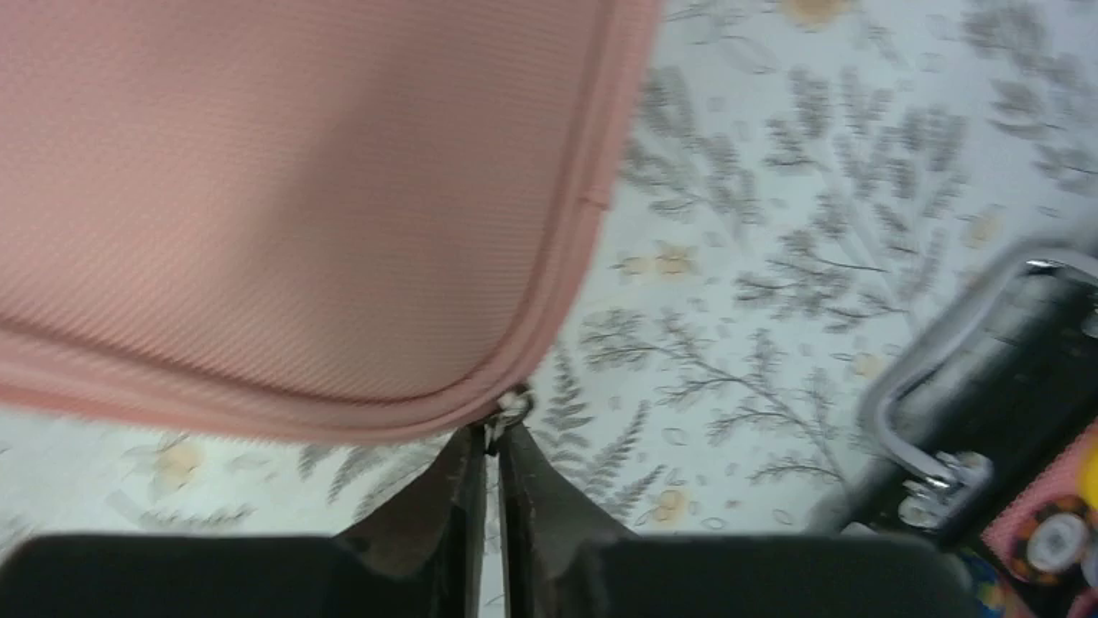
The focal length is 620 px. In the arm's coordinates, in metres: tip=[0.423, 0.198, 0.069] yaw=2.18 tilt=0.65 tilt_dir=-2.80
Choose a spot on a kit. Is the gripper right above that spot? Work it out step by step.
Kit: pixel (982, 406)
Spot straight below the gripper: (455, 360)
Offset right in the image ≈ 0.211 m
Offset up in the image ≈ -0.028 m
Image right, in the arm's axes = (cos(yaw), sin(yaw)) = (cos(2.18), sin(2.18)) = (-0.572, 0.820)
Image up, in the arm's axes = (-sin(yaw), cos(yaw)) = (-0.820, -0.572)
Move = offset right × image right + offset up × image up = 0.211 × (-0.572, 0.820) + (-0.028) × (-0.820, -0.572) = (-0.098, 0.189) m
New position = tip + move = (0.423, 0.198) + (-0.098, 0.189) = (0.325, 0.387) m
Distance to move = √((-0.098)² + 0.189²) = 0.213 m
Lined up (within 0.02 m)? 0.213 ≥ 0.02, so no
